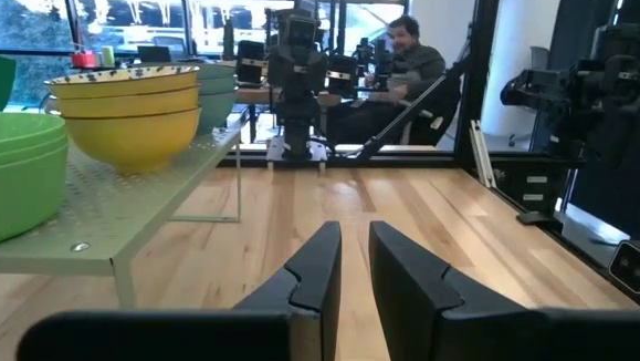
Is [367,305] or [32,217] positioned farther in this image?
[367,305]

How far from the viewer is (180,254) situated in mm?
442

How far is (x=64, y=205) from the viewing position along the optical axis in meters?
0.251

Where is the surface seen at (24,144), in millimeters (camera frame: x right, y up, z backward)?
(-159, 19, -192)

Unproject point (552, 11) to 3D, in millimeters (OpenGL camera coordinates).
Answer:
(2205, 1602, -3325)

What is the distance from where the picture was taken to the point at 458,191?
2.158ft

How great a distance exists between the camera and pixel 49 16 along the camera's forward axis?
377.8 centimetres

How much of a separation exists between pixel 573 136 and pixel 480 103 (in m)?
0.238

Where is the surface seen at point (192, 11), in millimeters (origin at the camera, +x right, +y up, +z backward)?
(-1369, 1815, -3828)

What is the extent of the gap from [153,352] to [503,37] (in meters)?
4.195

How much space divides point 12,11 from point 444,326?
5.258 meters

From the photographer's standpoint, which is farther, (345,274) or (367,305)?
(345,274)

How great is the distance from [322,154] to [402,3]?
151.37 inches

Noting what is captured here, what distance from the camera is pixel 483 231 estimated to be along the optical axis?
51.1 centimetres

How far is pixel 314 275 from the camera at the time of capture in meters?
0.071

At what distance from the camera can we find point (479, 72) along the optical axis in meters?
0.708

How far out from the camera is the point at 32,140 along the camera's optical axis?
0.646 ft

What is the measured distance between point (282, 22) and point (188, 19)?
381.6 cm

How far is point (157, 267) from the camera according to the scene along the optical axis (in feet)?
1.357

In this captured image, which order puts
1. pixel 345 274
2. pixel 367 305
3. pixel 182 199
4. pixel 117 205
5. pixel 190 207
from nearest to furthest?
1. pixel 117 205
2. pixel 182 199
3. pixel 367 305
4. pixel 345 274
5. pixel 190 207

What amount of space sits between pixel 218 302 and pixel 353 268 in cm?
15.5

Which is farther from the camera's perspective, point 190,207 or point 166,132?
point 190,207

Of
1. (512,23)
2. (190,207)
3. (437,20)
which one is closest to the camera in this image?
(190,207)
